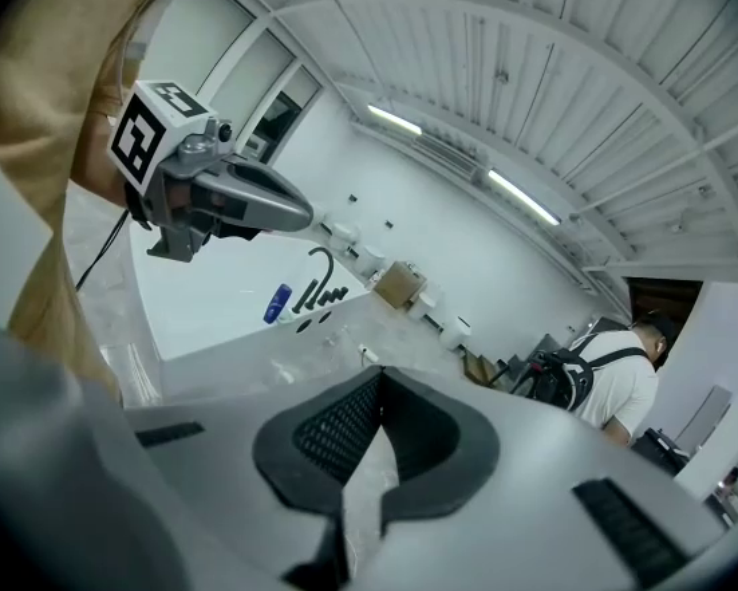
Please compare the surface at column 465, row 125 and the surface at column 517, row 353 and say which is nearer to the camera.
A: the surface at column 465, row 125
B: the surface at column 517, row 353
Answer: A
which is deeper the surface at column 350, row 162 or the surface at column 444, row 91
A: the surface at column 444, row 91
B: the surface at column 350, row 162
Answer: B
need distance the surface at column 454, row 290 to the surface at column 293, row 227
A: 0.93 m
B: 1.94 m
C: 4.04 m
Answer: C
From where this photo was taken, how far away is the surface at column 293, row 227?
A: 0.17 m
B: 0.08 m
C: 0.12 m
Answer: A
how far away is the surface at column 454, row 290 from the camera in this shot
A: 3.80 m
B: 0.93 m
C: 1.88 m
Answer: A
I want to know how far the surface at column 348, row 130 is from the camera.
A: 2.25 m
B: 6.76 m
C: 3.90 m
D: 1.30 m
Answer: C
